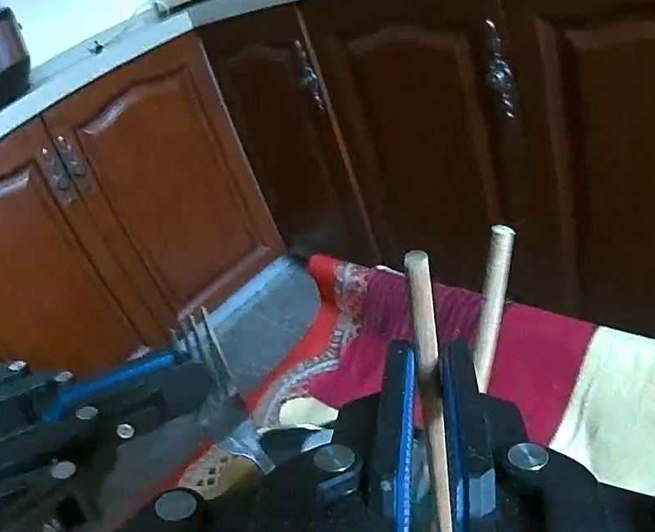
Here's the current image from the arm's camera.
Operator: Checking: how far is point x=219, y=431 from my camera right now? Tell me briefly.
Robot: Roughly 19.5 cm from the viewpoint.
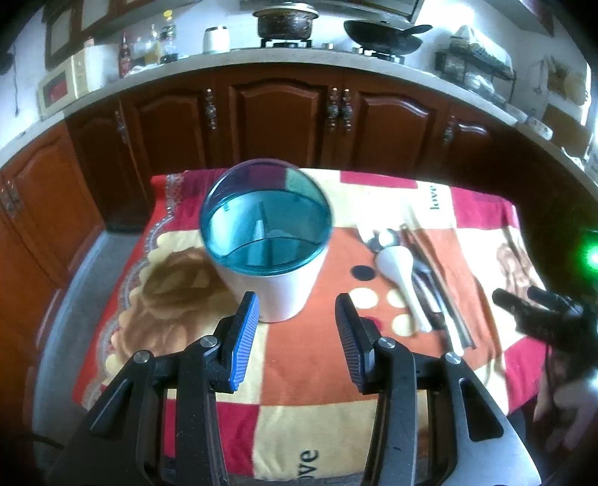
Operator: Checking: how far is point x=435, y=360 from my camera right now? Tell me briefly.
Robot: Roughly 6.9 cm from the viewpoint.
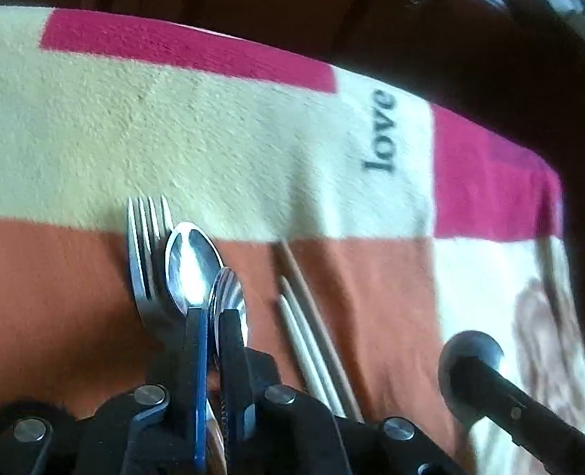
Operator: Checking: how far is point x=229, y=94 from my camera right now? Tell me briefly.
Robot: Roughly 18.2 cm from the viewpoint.
